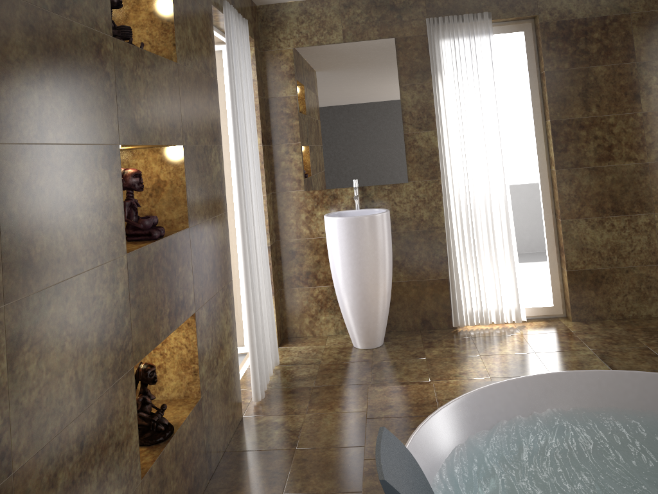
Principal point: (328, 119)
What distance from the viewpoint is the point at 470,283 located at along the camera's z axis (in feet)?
13.0

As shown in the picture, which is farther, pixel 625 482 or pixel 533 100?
pixel 533 100

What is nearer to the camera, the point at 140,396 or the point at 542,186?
the point at 140,396

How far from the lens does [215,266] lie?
8.83ft

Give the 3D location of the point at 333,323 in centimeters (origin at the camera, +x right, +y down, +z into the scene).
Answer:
(4, 150, 408)

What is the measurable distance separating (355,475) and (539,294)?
2.97 meters

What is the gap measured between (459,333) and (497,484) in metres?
1.90

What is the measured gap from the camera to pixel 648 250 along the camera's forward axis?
389 centimetres

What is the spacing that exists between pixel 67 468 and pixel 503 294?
320 centimetres

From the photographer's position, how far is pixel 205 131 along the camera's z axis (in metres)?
2.72

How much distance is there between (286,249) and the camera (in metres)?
4.13

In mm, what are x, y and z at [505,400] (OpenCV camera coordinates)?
(804, 1280, 2530)

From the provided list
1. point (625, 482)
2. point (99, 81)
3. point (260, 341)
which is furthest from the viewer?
point (260, 341)

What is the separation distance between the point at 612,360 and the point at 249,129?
99.4 inches

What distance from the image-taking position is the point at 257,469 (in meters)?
2.41

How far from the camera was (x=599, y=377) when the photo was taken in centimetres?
260

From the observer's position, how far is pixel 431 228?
4.04 metres

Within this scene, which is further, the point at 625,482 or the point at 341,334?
the point at 341,334

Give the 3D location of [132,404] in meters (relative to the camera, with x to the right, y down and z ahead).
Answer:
(-0.62, 0.90, 1.75)

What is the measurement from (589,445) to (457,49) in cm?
258

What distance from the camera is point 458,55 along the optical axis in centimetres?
405

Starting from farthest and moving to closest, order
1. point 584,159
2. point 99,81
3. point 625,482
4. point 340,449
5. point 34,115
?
point 584,159 → point 340,449 → point 625,482 → point 99,81 → point 34,115

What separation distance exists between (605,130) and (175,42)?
3.08m
